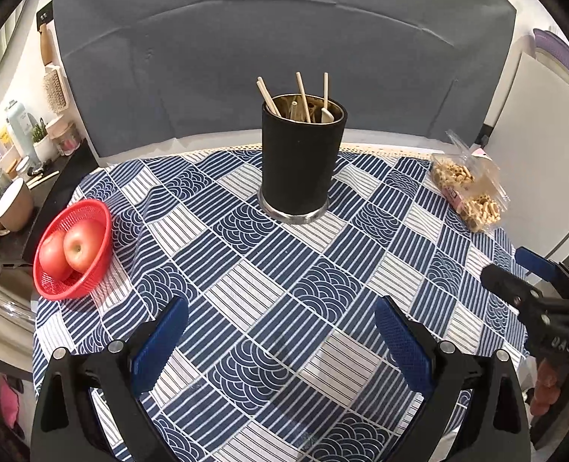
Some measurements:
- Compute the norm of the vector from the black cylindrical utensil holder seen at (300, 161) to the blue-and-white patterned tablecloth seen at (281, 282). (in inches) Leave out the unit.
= 6.5
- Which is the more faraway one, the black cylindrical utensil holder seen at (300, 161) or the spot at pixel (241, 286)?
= spot at pixel (241, 286)
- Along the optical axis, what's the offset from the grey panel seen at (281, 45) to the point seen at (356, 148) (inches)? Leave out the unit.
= 5.5
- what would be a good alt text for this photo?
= a robot gripper's view of a table with a blue and white patterned cloth, a black holder of sticks and utensils, a red basket and a clear container of snacks.
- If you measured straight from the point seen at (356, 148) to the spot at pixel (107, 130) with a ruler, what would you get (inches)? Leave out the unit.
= 22.7
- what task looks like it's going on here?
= it's not clear from one photo, but it looks like some sort of tabletop manipulation, with nothing being held by the near gripper yet.
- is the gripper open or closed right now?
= it's open, with a wide gap between its two blue-padded fingers.
